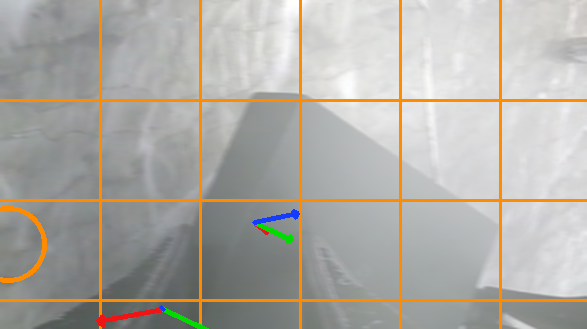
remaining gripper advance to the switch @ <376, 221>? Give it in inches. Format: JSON {"value_in": 0.5}
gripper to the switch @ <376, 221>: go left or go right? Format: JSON {"value": "right"}
